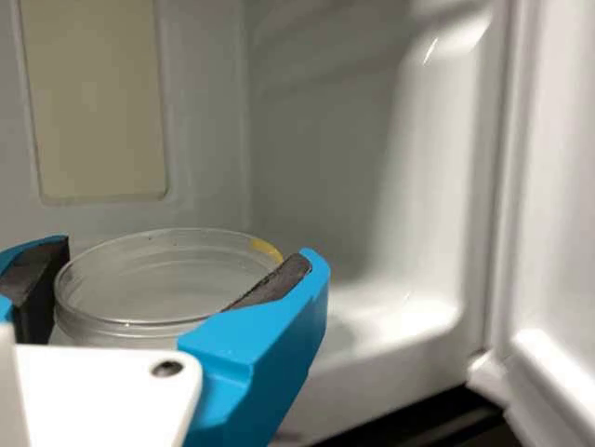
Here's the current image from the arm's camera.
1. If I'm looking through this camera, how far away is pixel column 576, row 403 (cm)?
15
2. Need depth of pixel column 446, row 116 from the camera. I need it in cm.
19
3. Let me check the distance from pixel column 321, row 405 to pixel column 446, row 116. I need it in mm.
138
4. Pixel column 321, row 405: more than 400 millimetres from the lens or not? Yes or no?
no
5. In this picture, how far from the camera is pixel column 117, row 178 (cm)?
37
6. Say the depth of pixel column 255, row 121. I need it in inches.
16
